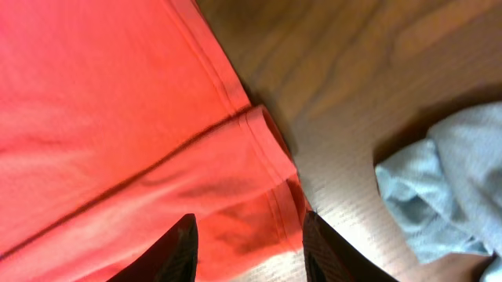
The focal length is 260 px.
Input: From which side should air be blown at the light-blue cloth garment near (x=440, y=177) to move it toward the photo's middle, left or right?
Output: right
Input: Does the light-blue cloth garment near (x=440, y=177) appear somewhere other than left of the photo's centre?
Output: yes
